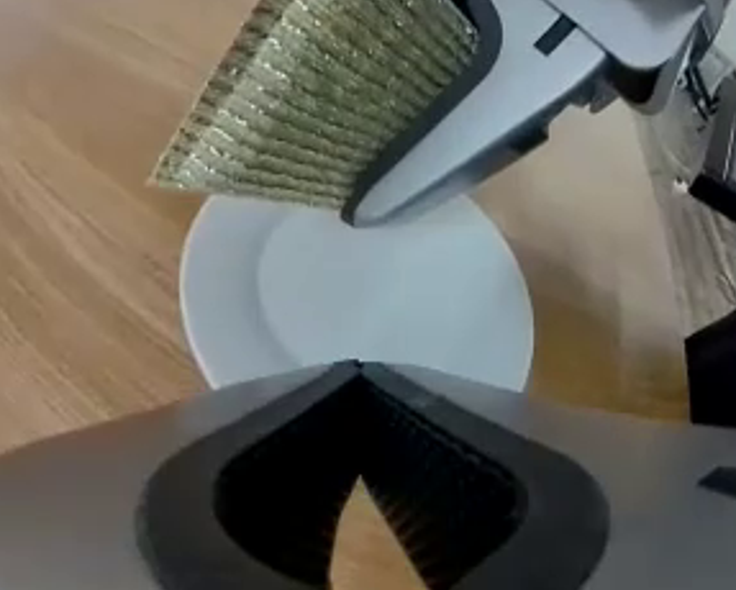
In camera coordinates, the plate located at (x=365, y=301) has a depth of 19.7cm.
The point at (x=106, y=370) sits 14.8cm from the camera.
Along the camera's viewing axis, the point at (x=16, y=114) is 17.0cm out.
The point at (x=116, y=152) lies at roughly 18.8cm from the camera.
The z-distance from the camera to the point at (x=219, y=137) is 9.6cm.
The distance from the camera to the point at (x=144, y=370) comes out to 15.3cm.
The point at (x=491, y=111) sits 11.1cm from the camera.
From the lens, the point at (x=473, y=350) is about 20.1cm away.
